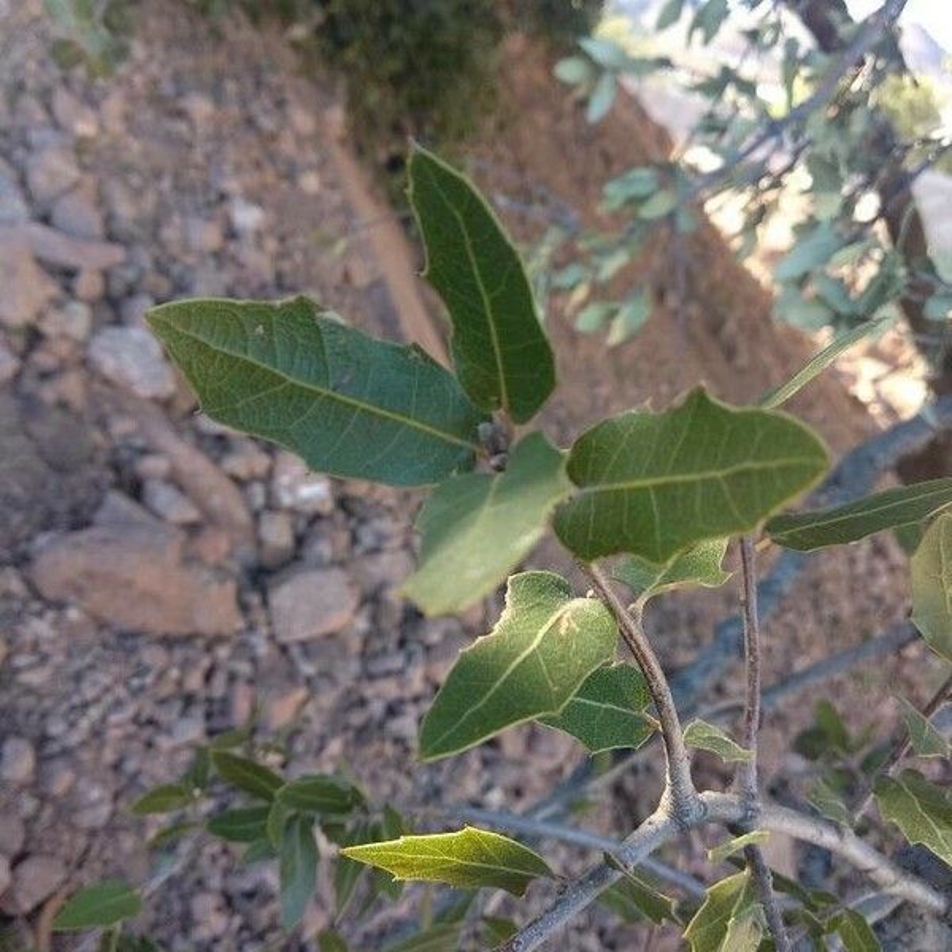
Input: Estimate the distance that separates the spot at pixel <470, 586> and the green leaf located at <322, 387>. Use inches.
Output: 2.0
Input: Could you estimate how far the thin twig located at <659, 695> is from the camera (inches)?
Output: 9.7
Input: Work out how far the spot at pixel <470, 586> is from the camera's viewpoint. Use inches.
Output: 7.5
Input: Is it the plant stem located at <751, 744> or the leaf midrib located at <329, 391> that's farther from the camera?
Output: plant stem
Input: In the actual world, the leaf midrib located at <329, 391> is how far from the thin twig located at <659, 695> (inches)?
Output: 2.6
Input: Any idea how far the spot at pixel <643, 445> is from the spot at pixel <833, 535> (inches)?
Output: 2.6
